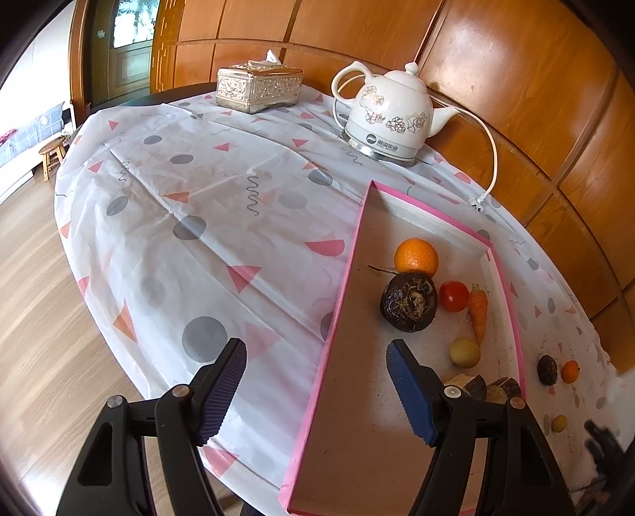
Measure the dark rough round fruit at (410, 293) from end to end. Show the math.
Real span ~ 4.4 cm
Edges: (402, 331), (416, 271)
Apparent span = sqrt((416 - 402)**2 + (331 - 271)**2) = 62 px
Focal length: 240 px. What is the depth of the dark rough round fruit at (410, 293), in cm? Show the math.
Depth = focal length * real span / apparent span = 240 * 4.4 / 62 = 17.0 cm
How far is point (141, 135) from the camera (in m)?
0.269
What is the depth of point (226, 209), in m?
0.209
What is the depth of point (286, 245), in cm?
20.1
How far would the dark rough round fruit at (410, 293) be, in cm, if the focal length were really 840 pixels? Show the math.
Depth = focal length * real span / apparent span = 840 * 4.4 / 62 = 59.6 cm
